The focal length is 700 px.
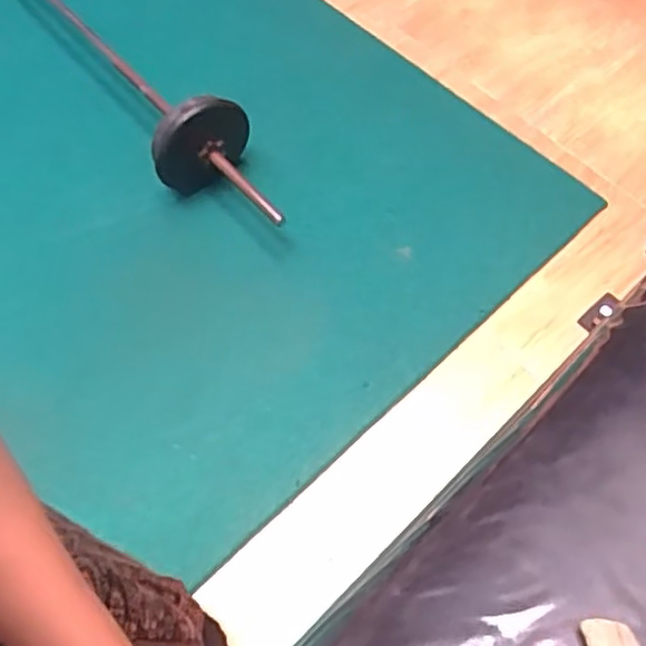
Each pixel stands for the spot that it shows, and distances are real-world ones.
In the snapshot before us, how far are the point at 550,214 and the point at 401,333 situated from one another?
438mm

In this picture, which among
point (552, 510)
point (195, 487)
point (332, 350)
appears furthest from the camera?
point (332, 350)

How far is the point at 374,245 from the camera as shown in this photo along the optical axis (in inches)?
57.22

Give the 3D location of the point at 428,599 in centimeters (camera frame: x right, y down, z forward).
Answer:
(7.8, 20.2, 52.8)

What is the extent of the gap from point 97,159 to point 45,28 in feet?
1.459

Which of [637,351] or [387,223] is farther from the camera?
[387,223]

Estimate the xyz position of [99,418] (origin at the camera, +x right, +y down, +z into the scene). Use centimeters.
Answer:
(-38.9, 16.4, 128.8)

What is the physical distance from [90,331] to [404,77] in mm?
926

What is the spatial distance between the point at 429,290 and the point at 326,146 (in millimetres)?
463

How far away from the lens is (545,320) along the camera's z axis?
1.354m

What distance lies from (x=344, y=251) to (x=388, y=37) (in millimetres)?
630

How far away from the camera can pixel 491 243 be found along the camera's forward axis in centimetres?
144.2

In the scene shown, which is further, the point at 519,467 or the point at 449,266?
the point at 449,266

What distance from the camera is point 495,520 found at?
0.559 metres

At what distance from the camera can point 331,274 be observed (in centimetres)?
141.9

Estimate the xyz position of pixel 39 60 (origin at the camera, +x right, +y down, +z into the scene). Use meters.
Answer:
(-0.694, -0.646, 1.740)

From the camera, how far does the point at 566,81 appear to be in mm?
1591

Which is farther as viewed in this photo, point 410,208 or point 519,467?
point 410,208

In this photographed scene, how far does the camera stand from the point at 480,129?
158.1 cm

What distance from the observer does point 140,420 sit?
4.236 ft

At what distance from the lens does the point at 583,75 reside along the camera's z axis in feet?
5.254

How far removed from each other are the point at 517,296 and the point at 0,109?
4.301ft

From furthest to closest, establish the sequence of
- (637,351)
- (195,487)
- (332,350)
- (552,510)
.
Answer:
(332,350), (195,487), (637,351), (552,510)
